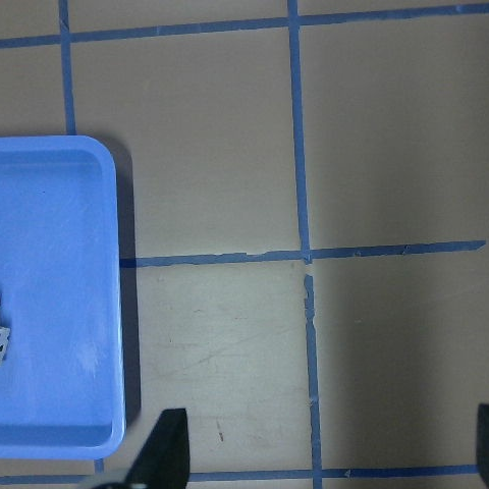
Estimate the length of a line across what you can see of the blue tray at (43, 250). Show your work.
Physical size ≈ 33.4 cm
Edges: (43, 137), (43, 457)
Apparent size = 457 - 137 = 320 px
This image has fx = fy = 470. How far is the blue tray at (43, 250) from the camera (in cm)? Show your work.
Distance = focal length · physical size / apparent size = 470 · 33.4 / 320 = 49.1 cm
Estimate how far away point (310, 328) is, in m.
0.501
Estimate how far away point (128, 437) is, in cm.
51.7
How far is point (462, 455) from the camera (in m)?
0.504
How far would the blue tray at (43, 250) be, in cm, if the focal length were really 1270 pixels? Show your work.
Distance = focal length · physical size / apparent size = 1270 · 33.4 / 320 = 132.6 cm
